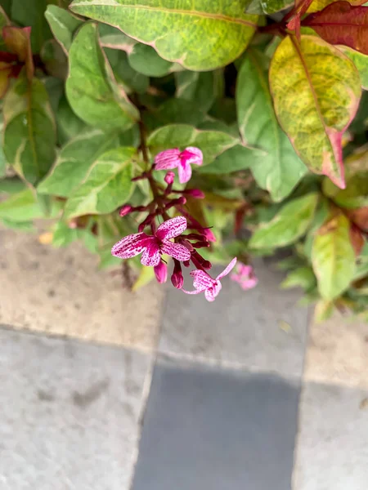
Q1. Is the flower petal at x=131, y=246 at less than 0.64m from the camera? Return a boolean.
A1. True

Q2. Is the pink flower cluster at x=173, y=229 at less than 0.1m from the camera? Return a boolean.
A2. False

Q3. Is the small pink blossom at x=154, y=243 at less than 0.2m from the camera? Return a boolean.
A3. False

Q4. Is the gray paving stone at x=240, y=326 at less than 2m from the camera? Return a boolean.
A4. True

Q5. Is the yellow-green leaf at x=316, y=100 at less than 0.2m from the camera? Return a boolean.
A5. False

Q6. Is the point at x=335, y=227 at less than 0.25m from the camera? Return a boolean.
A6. False

